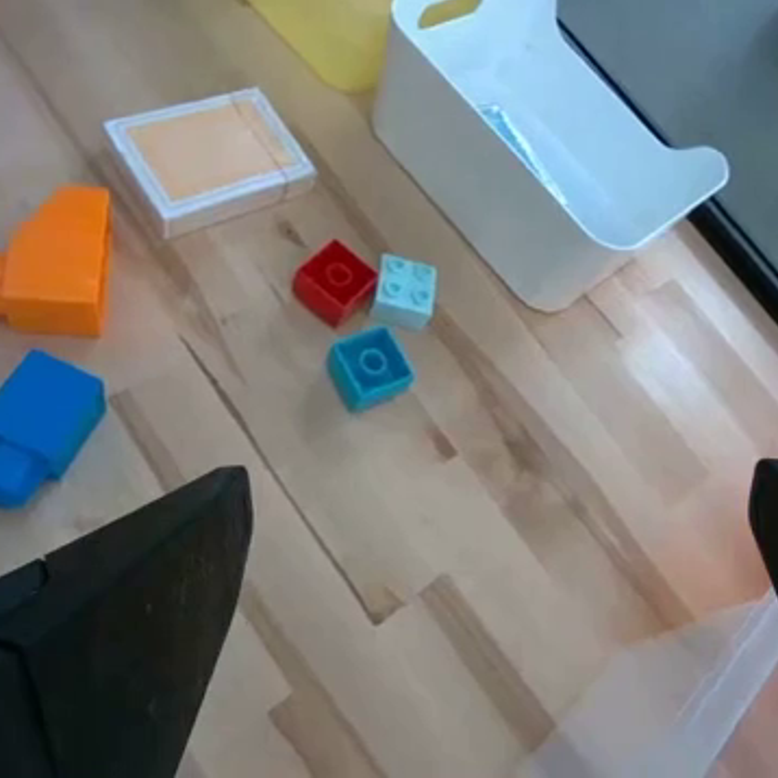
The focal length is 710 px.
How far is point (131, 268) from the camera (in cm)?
35.3
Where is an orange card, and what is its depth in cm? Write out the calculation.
Position in the image: (207, 157)
Endpoints: (126, 184), (289, 131)
Apparent size = √((289 − 126)² + (184 − 131)²) = 171 px
Physical size ≈ 9.4 cm
Depth = focal length × physical size ÷ apparent size = 710 × 9.4 ÷ 171 = 39.0 cm
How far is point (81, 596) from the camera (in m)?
0.066
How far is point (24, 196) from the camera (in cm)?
35.0
